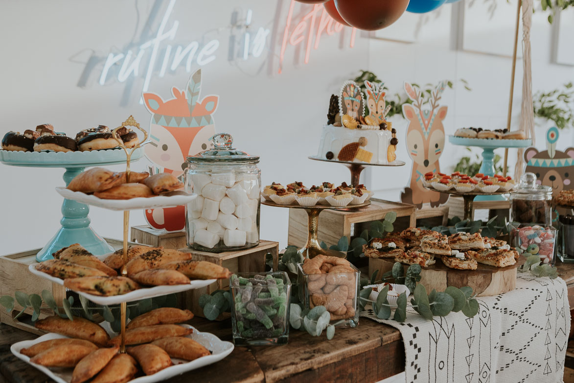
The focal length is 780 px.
The extra depth of the glass candy jar with lid at (222, 197) over the white scalloped plate at (131, 202) is 0.29 meters.
By my estimate, the point at (348, 104) is 2.18 meters from the camera.
The segment joining the wooden crate at (347, 221) and the white frosted cake at (358, 127) has a length of 0.31 meters.
